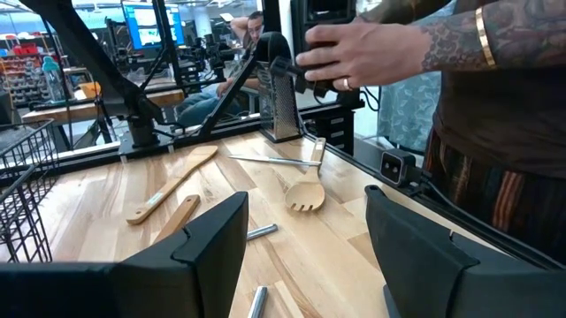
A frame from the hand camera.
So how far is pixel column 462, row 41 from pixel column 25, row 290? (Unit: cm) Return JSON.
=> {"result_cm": 39.4}
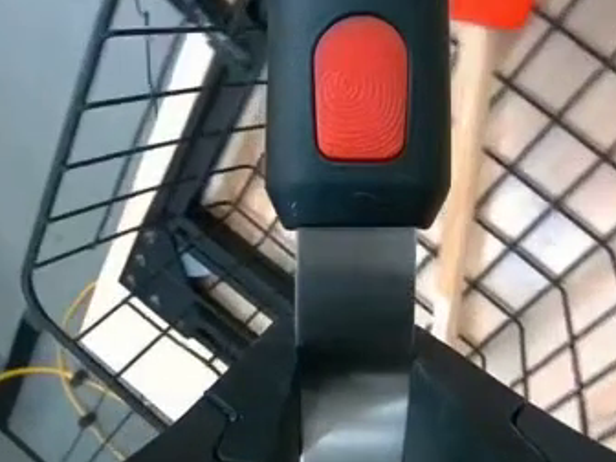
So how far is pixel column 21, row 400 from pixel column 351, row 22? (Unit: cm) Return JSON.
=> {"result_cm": 258.0}
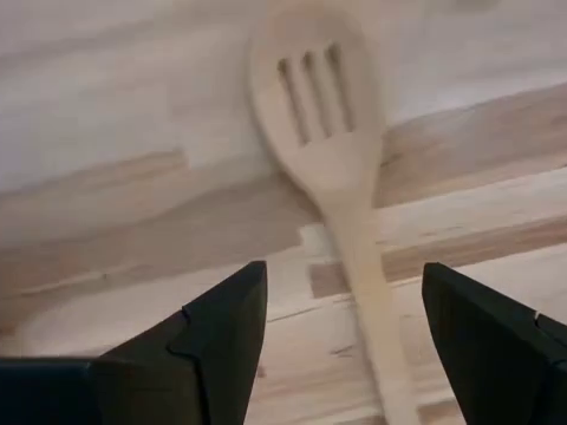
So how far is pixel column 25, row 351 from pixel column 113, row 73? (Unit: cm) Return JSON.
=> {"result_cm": 17.1}
